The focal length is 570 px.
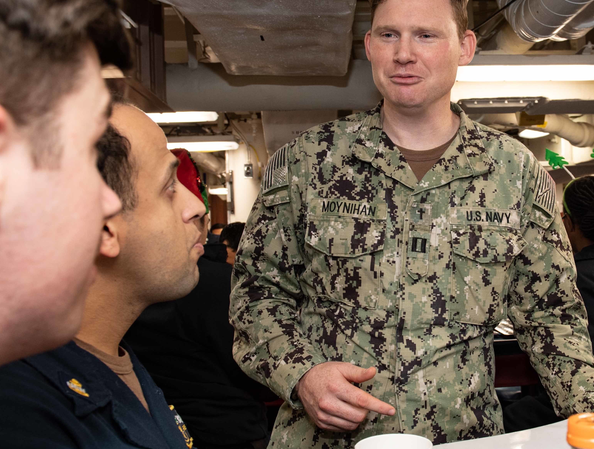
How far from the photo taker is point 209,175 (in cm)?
1663

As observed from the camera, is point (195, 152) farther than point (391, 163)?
Yes

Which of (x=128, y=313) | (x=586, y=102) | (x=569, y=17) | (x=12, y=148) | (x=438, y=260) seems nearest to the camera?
(x=12, y=148)

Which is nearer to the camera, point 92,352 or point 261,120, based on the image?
point 92,352

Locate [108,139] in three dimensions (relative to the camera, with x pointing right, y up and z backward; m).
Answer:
(-0.39, 0.18, -1.17)

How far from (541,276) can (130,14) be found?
2634mm

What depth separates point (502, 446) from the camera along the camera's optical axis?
1149 millimetres

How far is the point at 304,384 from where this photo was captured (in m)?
1.39

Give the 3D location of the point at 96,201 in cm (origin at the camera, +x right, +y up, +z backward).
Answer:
(-19, 2, -52)

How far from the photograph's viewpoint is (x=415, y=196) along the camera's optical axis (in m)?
1.66

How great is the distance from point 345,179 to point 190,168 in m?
0.71

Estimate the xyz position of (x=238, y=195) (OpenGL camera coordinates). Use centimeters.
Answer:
(-92, 45, -895)

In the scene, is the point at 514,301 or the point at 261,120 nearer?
the point at 514,301

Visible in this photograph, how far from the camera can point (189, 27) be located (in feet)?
13.6

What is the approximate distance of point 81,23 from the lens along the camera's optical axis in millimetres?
489

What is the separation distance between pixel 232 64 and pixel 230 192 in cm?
516

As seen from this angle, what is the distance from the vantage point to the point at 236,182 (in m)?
8.93

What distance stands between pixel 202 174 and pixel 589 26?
1117 centimetres

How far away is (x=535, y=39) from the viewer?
3738 millimetres

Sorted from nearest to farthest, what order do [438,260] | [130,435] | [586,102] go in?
[130,435] < [438,260] < [586,102]

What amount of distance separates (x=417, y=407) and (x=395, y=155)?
0.71 metres

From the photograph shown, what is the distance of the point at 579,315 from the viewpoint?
5.41ft

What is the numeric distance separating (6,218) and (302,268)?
1.32 m
